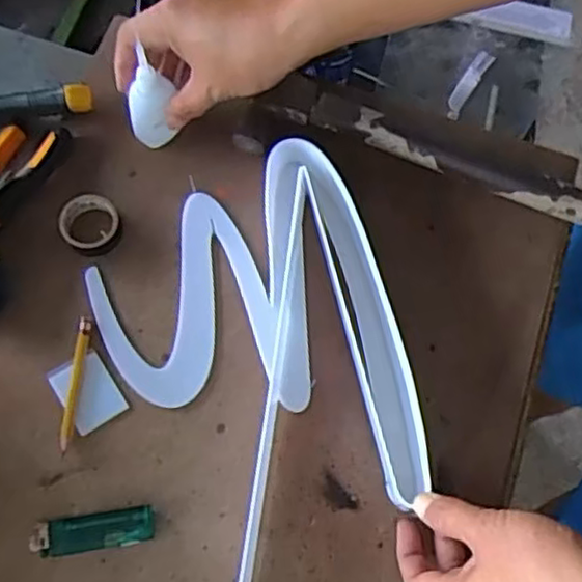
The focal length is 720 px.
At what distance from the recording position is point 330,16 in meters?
0.45

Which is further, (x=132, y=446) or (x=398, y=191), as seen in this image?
(x=398, y=191)

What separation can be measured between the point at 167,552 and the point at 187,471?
2.16 inches

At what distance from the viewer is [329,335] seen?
0.55 meters

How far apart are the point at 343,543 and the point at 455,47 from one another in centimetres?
43.1

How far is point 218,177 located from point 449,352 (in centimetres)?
23.0

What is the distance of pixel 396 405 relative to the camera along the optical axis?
0.52 metres

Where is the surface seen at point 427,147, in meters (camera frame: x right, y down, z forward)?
(0.109, -0.113, 0.568)

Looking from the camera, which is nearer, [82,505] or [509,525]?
[509,525]

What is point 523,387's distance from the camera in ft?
1.73

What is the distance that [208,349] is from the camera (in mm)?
536

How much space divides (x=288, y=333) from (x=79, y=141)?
0.23 m

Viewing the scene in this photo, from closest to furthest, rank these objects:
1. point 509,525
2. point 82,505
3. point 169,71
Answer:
point 509,525
point 82,505
point 169,71

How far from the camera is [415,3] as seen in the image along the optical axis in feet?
1.42

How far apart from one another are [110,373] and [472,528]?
0.28m

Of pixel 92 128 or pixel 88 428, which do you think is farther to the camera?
pixel 92 128

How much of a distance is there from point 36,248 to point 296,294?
0.20 metres

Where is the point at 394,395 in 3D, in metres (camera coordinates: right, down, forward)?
(0.076, 0.077, 0.527)

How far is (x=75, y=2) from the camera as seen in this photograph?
4.590 ft

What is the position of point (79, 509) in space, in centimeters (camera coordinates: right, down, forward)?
(-14.7, 15.2, 50.1)

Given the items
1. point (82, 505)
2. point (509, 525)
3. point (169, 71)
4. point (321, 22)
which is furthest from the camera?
point (169, 71)

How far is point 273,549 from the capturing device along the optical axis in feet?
1.62

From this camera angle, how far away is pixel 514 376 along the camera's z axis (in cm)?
53.1
